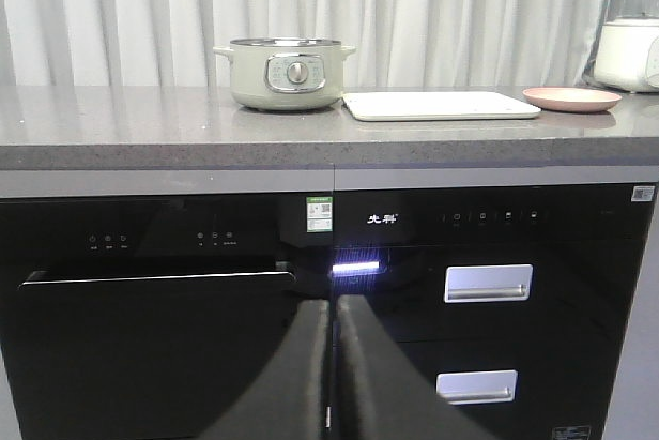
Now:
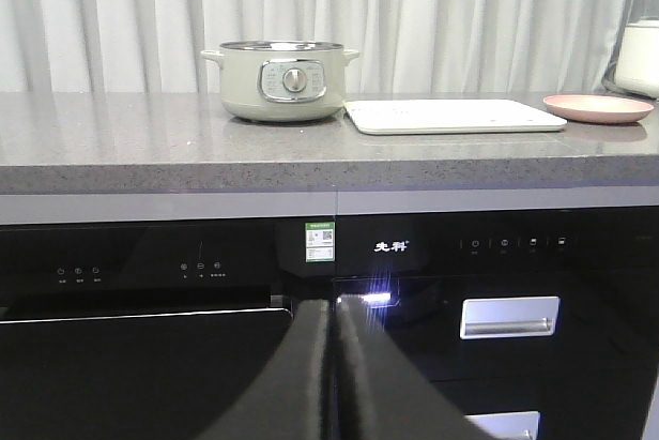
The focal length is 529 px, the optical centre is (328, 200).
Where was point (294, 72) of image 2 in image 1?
[297, 65]
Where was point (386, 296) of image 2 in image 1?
[378, 263]
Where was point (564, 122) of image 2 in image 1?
[538, 110]
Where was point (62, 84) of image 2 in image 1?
[83, 78]
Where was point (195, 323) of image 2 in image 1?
[209, 284]
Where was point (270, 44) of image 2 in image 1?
[275, 41]
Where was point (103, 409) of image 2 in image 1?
[127, 363]
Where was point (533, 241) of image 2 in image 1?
[508, 214]
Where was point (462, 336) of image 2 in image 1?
[446, 300]
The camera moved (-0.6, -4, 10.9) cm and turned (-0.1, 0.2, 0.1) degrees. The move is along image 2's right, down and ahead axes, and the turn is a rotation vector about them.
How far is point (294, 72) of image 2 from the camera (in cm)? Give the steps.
Match in image 1: (297, 65)
Lens distortion: small
Corrected for the turn = (297, 65) rotated by (0.1, -0.2, -0.1) degrees = (295, 64)
Parallax in y = 64 - 72 = -8 px, too small to triangulate
Depth ≈ 91.5 cm
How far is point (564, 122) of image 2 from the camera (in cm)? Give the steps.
Match in image 1: (538, 110)
Lens distortion: small
Corrected for the turn = (538, 110) rotated by (0.1, -0.2, -0.1) degrees = (536, 109)
Parallax in x = 536 - 564 = -28 px
Pixels from centre = 536 - 328 = 208 px
Depth = (focal length · move right - pixels from centre · move ahead) / parallax = (529 · (-0.6) - 208 · 10.9) / (-28) = (-317.4 - 2267.2) / (-28) = -2584.6 / (-28) = 92.3 cm
